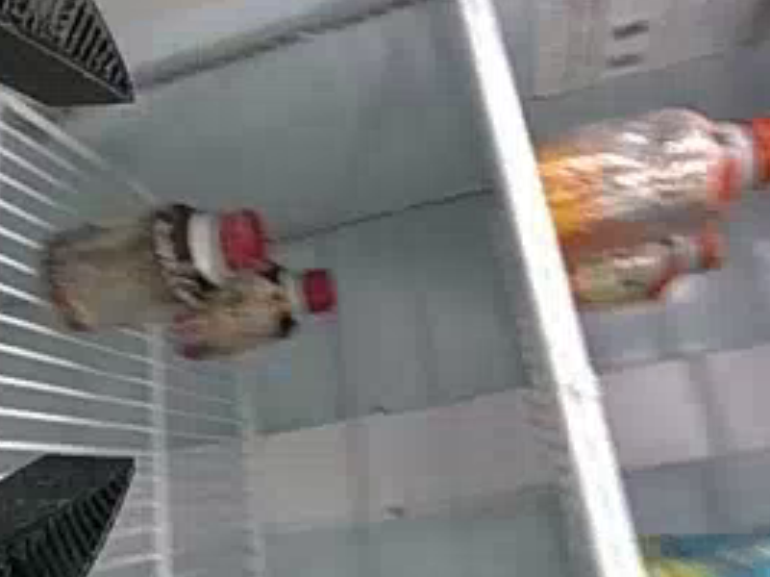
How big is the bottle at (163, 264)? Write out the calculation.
True span ≈ 12.9 cm
Edges: (49, 293), (264, 239)
Span in the image = sqrt((264 - 49)^2 + (293 - 239)^2) = 222 px
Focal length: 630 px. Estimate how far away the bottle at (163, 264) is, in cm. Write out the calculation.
Distance from the camera = focal length * true span / span in the image = 630 * 12.9 / 222 = 36.6 cm
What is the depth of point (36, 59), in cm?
14.6
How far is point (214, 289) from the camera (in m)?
0.374
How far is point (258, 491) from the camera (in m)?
0.597
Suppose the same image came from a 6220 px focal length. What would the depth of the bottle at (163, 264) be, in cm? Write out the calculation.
Distance from the camera = focal length * true span / span in the image = 6220 * 12.9 / 222 = 361.4 cm
